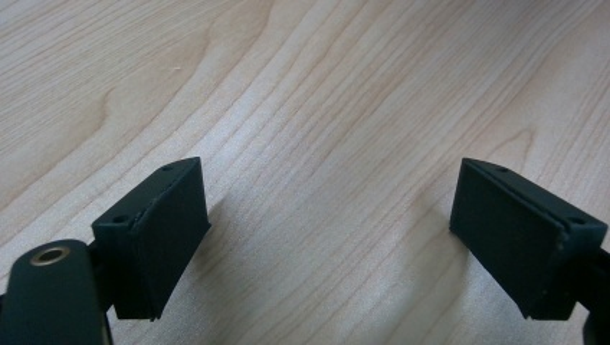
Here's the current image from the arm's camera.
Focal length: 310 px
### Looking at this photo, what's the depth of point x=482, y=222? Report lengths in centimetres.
roughly 7.7 centimetres

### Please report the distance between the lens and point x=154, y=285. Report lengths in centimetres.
roughly 6.4 centimetres

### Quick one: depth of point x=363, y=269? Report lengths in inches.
roughly 3.8 inches

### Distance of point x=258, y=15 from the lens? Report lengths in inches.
roughly 5.7 inches

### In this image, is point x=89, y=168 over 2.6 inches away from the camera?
yes

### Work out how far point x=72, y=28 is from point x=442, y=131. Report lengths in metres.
roughly 0.168 metres

